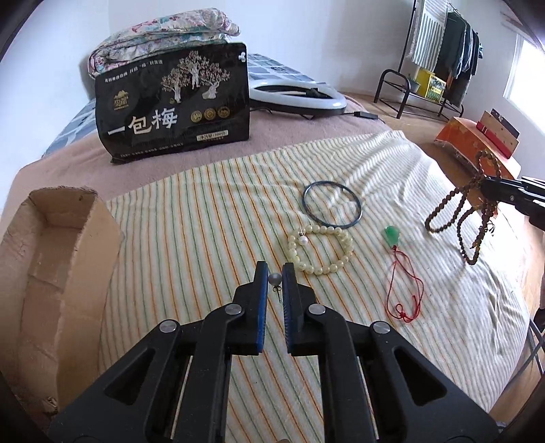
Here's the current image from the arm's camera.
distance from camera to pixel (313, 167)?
272 mm
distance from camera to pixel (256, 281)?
100 mm
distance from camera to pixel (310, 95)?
446 mm
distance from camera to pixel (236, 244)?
190 mm
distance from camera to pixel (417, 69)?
1284 mm
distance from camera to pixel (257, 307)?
82 mm
